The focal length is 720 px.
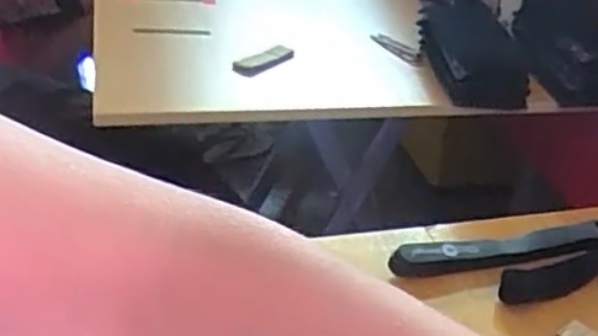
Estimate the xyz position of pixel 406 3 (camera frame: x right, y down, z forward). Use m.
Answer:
(0.191, -0.288, 1.262)

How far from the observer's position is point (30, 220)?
22.4 cm

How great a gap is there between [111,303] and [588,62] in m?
0.753

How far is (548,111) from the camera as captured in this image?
85.0 centimetres

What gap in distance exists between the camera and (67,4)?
1.059 metres

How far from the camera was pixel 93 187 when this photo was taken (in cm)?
23.5

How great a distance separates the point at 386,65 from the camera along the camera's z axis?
0.987 m

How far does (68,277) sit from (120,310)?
0.056 ft

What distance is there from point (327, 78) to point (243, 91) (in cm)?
13.3

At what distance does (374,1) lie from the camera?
1.257 metres

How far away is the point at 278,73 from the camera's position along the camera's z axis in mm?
1082

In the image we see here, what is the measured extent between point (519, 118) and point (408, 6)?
451 millimetres

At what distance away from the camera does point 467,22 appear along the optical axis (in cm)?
99.9

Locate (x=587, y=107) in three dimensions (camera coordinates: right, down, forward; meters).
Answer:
(0.354, -0.076, 0.844)

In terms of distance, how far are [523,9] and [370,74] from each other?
0.832 ft

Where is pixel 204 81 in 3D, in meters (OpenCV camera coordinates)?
(-0.129, -0.123, 1.096)

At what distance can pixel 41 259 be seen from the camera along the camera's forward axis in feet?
0.725
